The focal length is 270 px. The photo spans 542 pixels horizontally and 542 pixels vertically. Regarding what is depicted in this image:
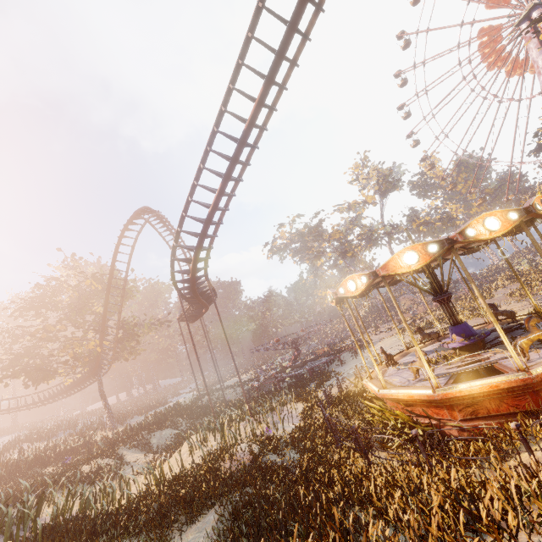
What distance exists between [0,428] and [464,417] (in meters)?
72.7

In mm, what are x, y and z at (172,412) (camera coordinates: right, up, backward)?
(-8829, -12693, -24250)

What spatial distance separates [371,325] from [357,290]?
44058mm

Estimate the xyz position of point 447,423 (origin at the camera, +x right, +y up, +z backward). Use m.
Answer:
(4.88, -4.20, -7.49)

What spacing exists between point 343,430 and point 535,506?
7.92 m

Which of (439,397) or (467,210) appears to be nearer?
(439,397)

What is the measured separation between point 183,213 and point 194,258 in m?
2.59

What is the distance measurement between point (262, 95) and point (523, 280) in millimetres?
33994

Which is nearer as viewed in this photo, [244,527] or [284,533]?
[284,533]

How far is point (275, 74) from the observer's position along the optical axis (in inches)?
415

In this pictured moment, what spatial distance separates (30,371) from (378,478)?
1330 inches

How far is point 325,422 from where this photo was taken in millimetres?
11625

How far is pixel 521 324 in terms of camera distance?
969 centimetres

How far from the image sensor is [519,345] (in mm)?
7172

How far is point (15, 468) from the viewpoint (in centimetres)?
1902

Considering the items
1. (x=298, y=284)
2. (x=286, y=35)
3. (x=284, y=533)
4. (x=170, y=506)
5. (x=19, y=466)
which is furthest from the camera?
(x=298, y=284)

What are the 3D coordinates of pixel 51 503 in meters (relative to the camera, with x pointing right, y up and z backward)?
(-9.97, -10.55, -12.30)

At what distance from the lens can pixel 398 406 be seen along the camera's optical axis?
29.3ft

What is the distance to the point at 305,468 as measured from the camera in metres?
9.14

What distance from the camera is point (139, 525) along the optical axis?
8164mm

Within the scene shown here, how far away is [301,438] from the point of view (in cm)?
1170

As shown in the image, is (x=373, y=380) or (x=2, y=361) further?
(x=2, y=361)

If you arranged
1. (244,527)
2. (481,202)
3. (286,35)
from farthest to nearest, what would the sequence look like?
1. (481,202)
2. (286,35)
3. (244,527)
